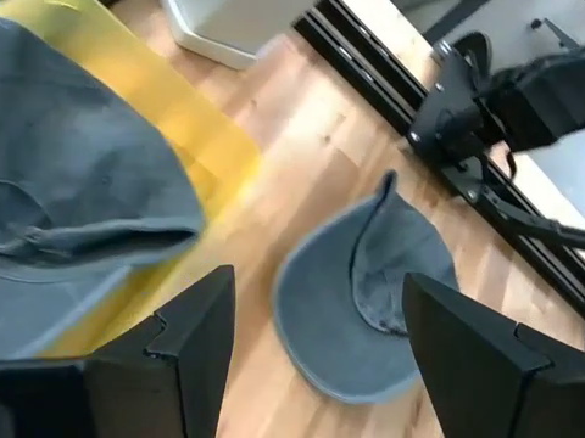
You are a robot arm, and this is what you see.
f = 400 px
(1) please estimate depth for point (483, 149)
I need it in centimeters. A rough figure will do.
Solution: ~47 centimeters
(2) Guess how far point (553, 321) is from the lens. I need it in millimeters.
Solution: ~551 millimeters
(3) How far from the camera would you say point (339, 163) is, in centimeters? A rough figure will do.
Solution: ~43 centimeters
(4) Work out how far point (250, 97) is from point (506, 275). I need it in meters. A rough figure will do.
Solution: ~0.41 meters
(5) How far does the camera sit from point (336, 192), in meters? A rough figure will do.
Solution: ~0.42 meters
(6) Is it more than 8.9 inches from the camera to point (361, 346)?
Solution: yes
